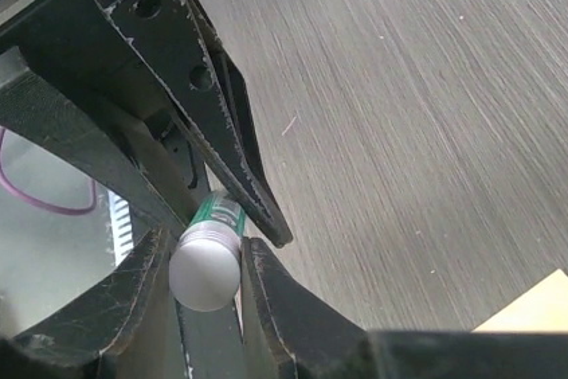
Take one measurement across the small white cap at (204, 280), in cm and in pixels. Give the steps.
Real size ~ 2.0 cm
Edge pixels: (204, 238), (204, 311)
Size in the image = 311 - 238 = 73 px
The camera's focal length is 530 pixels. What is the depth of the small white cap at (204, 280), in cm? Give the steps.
Depth = focal length * real size / size in the image = 530 * 2.0 / 73 = 14.5 cm
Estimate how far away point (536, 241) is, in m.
0.385
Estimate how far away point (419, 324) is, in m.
0.403
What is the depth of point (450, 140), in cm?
44.5
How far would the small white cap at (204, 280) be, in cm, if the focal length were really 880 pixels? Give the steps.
Depth = focal length * real size / size in the image = 880 * 2.0 / 73 = 24.1 cm
